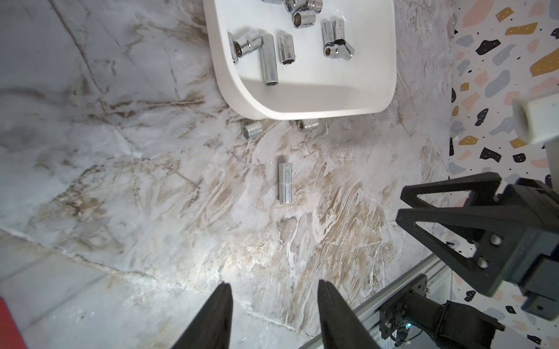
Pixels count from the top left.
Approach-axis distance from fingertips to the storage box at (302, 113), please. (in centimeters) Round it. 13
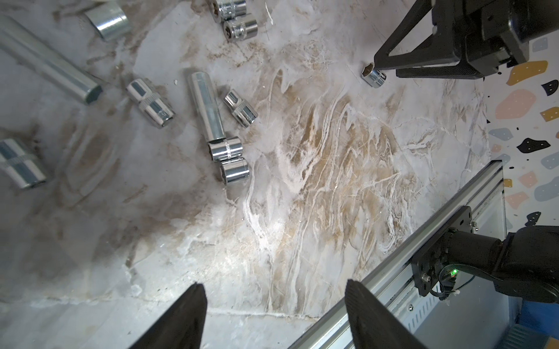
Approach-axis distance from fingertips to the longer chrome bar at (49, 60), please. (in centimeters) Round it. 6
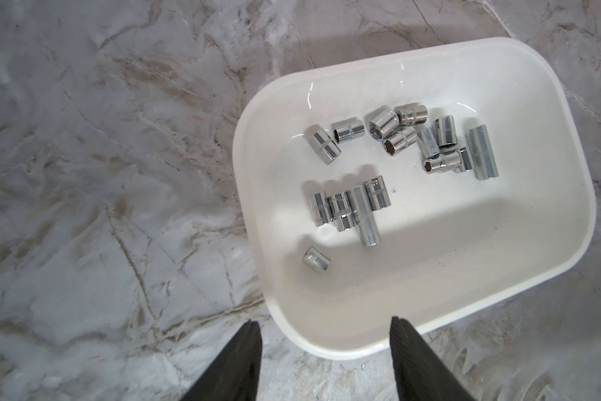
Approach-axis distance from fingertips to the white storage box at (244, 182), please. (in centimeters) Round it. 6
